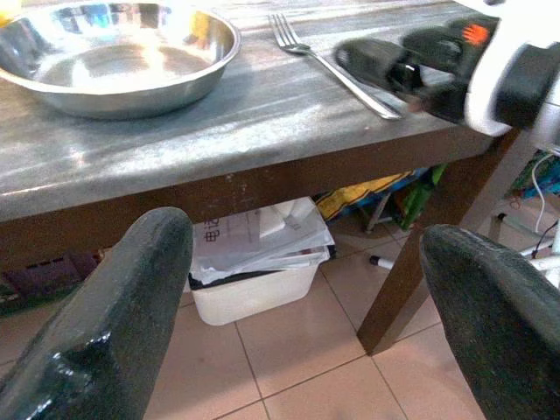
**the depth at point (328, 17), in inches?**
It's about 15.4 inches away.

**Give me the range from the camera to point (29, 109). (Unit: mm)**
That's 226 millimeters.

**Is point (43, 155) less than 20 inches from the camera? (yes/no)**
Yes.

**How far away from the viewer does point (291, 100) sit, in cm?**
Close to 25.9 centimeters.

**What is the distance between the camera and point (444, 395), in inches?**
Somewhere near 32.4 inches.

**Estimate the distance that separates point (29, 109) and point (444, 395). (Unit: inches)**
37.4 inches or so.

